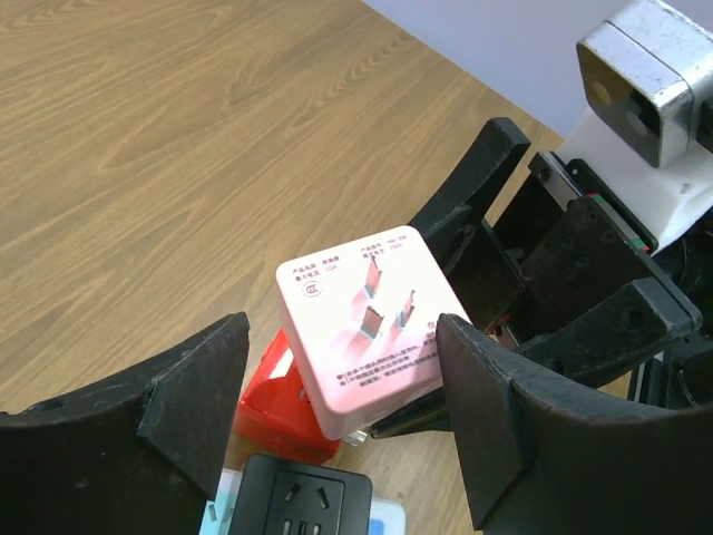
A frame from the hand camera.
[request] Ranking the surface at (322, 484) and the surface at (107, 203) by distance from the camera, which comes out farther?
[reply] the surface at (107, 203)
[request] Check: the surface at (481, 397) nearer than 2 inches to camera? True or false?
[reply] false
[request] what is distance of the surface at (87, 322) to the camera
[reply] 10.9 inches
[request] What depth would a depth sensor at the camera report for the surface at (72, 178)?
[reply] 12.8 inches
